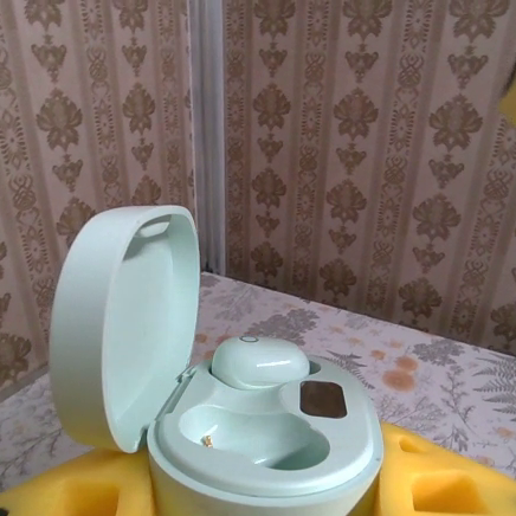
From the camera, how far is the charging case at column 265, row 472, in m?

0.063 m.

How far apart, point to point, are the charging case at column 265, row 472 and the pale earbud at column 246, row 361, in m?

0.032 m.

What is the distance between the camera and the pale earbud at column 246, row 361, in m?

0.093 m.

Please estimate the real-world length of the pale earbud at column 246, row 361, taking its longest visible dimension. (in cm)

2.0 cm.

